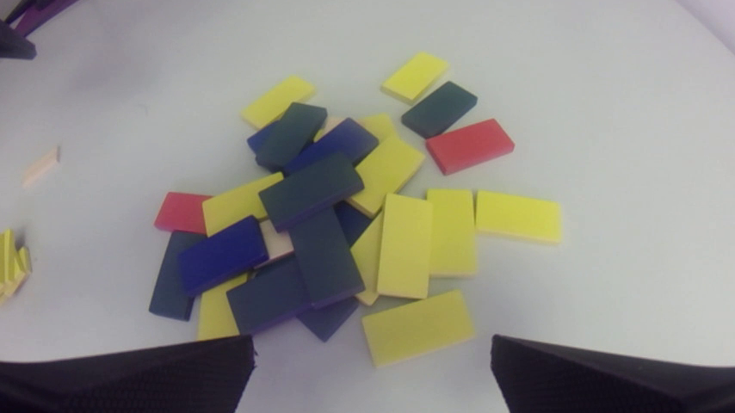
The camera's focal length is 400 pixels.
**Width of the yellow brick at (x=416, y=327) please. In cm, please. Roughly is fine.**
2 centimeters.

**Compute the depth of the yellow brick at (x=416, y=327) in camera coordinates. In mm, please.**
153 millimeters.

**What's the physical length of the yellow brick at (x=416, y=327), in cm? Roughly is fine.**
4 centimeters.

